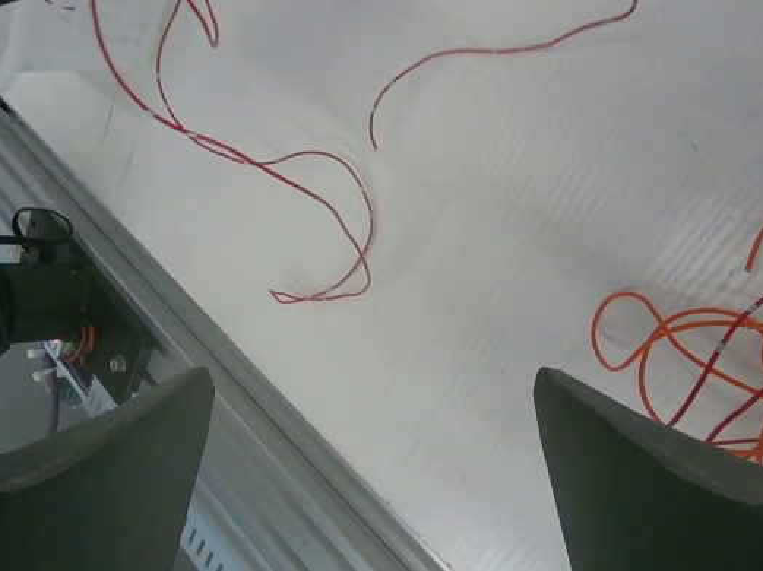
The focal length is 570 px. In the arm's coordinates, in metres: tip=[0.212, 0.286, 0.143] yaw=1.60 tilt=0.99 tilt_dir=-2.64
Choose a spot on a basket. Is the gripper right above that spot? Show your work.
Basket: pixel (40, 34)
Where the gripper would land: (543, 344)
Gap right in the picture ≈ -0.251 m
Gap up in the picture ≈ 0.169 m
Picture right, in the arm's axes = (cos(yaw), sin(yaw)) = (cos(1.60), sin(1.60)) = (-0.029, 1.000)
Picture up, in the arm's axes = (-sin(yaw), cos(yaw)) = (-1.000, -0.029)
Move = gap right · picture right + gap up · picture up = -0.251 · (-0.029, 1.000) + 0.169 · (-1.000, -0.029) = (-0.162, -0.256) m
Target = tip + move = (0.212, 0.286) + (-0.162, -0.256) = (0.050, 0.030) m
Distance to move = √((-0.162)² + (-0.256)²) = 0.303 m
Lined up (within 0.02 m)? 0.303 ≥ 0.02, so no
